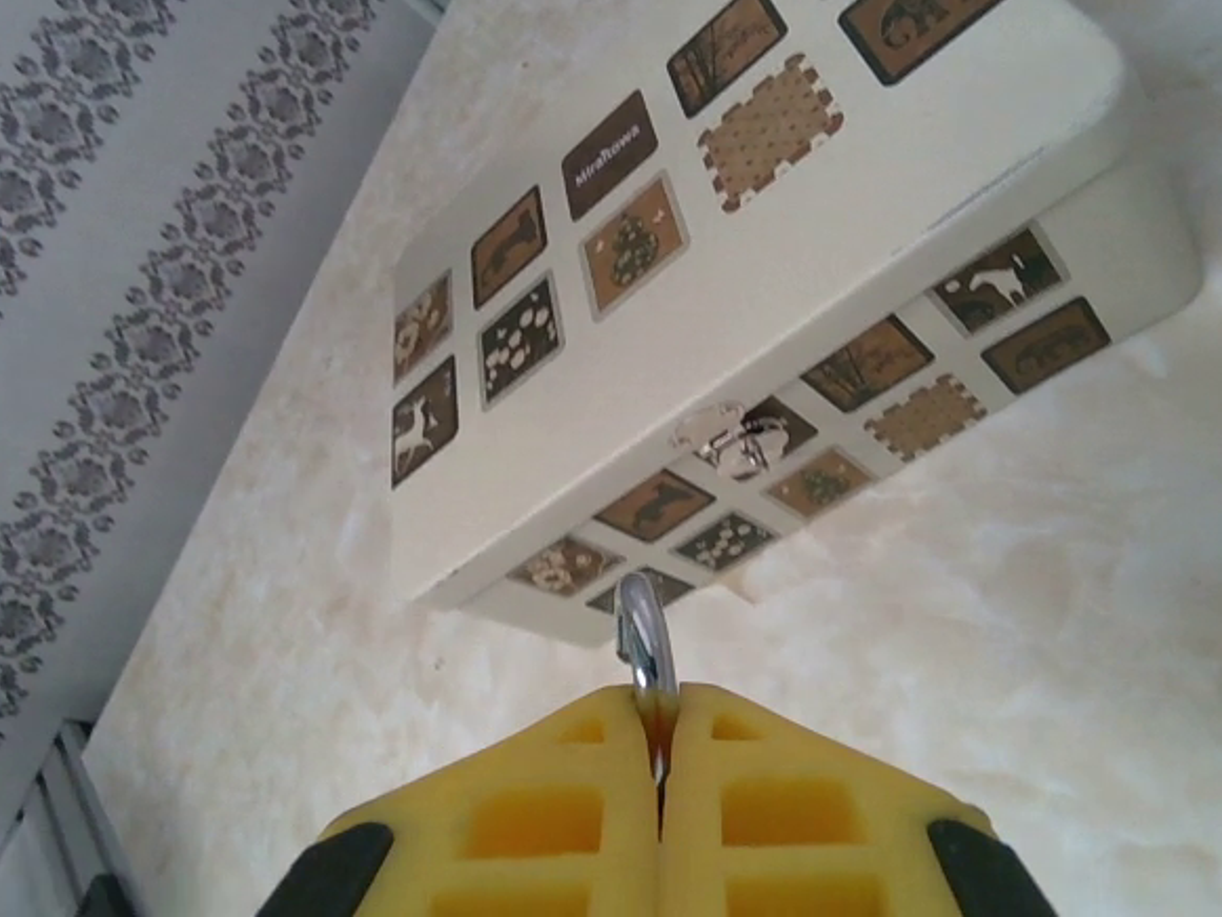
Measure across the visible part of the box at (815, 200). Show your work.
Real size: about 24.4 cm
Endpoints: (391, 451), (1101, 32)
Size in the image = sqrt((1101 - 391)^2 + (451 - 32)^2) = 824 px
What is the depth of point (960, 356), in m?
0.219
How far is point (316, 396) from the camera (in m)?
0.589
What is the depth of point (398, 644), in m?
0.398
